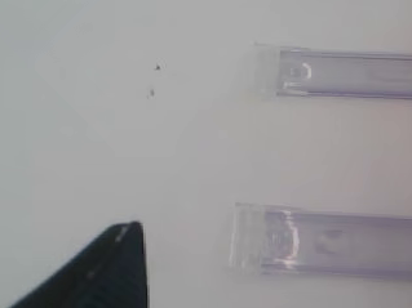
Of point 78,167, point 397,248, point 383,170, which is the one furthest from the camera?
point 78,167

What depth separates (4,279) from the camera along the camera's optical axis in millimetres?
344

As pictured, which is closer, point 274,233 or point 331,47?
point 274,233

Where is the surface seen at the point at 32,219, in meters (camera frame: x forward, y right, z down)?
(0.360, -0.092, 0.035)

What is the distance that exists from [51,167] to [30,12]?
0.416ft

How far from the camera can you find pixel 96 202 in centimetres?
36.0

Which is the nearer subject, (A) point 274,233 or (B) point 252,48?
(A) point 274,233

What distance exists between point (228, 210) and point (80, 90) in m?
0.126

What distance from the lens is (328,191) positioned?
1.133 ft

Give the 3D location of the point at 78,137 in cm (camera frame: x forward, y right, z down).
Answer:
(38.4, -7.4, -1.0)

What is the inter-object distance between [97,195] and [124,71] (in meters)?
0.087

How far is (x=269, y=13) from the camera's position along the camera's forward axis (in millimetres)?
419

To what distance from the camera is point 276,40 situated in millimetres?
405

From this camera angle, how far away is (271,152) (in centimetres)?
36.3

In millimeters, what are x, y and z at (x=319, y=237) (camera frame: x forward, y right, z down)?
(332, 60, 44)

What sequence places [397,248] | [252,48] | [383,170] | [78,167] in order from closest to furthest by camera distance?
[397,248], [383,170], [78,167], [252,48]

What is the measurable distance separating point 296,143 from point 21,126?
0.164 metres

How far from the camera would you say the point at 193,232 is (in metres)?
0.343

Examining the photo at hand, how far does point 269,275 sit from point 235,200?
1.82 inches

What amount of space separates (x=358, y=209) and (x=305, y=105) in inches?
2.94

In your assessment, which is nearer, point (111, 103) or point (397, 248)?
point (397, 248)

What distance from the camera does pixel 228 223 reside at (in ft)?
1.126

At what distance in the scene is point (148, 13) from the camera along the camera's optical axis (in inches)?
16.95
